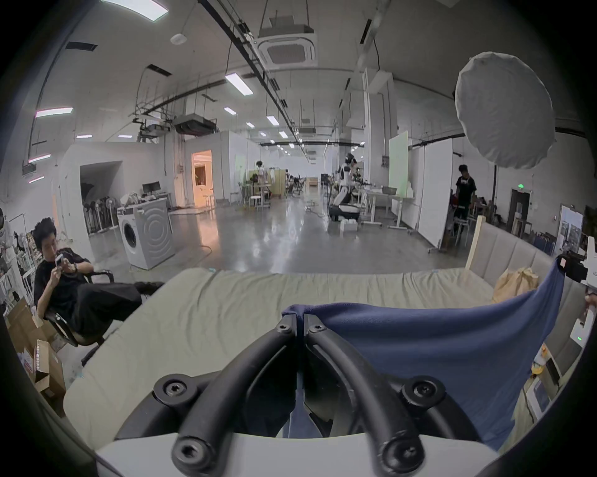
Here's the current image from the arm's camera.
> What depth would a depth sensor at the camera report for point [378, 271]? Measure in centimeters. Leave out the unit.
189
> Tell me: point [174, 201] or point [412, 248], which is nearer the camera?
point [412, 248]
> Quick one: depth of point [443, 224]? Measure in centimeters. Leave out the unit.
215
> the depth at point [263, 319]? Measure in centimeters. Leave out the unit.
64
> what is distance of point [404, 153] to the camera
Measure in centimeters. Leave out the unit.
306
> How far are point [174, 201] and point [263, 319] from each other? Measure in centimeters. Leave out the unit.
715
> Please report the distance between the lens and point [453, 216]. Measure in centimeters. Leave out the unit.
276
